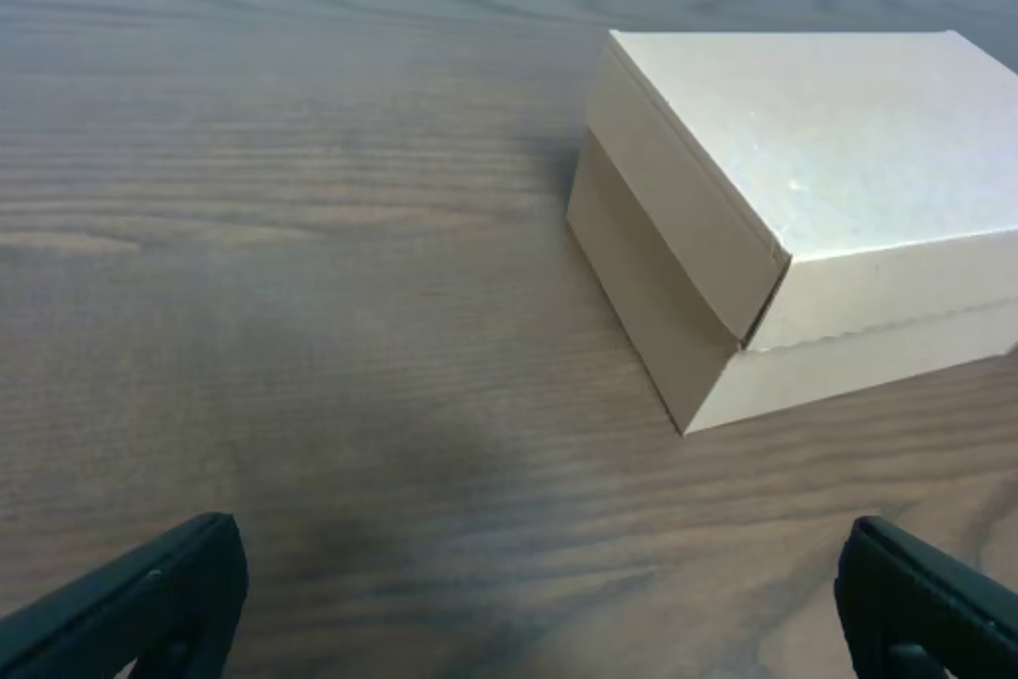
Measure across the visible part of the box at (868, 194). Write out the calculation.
Actual size ≈ 15.7 cm
Edges: (868, 34), (868, 385)
Apparent size = 385 − 34 = 351 px
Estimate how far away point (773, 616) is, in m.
0.22
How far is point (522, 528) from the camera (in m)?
0.22
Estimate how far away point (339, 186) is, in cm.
32.4
